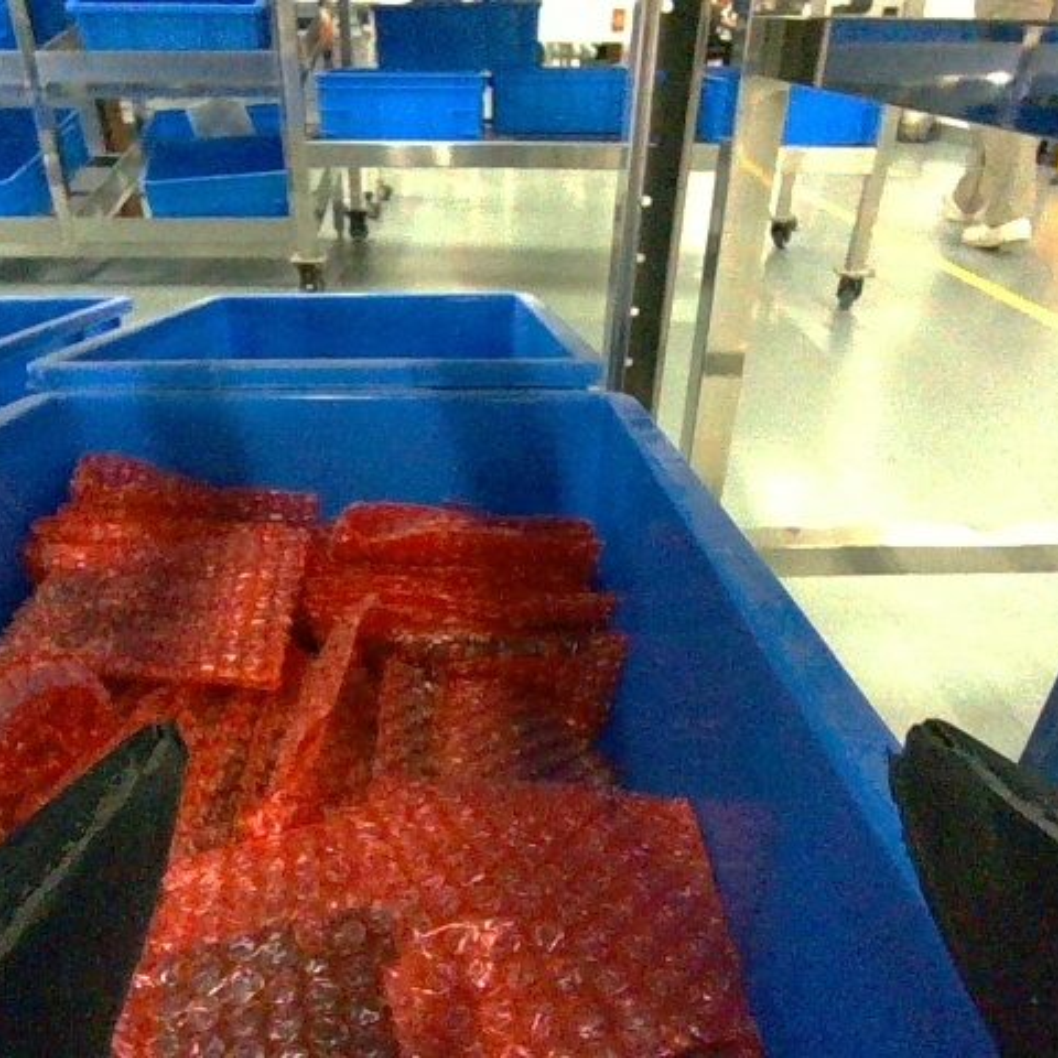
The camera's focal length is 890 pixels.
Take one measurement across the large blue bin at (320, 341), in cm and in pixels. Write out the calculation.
True size ≈ 35.0 cm
Opposite edges: (89, 342), (582, 340)
Size in pixels = √((582 - 89)² + (342 - 340)²) = 493 px
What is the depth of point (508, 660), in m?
0.416
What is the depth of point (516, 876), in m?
0.244
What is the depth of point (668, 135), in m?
0.702
